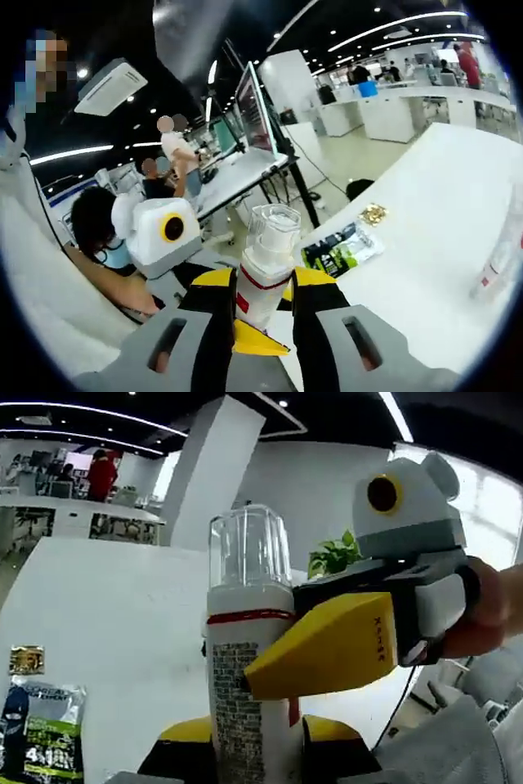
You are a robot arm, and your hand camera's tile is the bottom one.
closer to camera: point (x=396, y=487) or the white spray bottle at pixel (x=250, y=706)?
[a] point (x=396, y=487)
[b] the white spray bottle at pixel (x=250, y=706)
b
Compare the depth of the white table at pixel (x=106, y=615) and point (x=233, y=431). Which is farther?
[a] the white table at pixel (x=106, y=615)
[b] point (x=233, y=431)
b
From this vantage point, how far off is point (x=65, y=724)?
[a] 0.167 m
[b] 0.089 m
a
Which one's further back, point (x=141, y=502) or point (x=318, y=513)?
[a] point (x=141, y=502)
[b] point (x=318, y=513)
a
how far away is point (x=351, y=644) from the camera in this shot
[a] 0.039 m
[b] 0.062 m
b
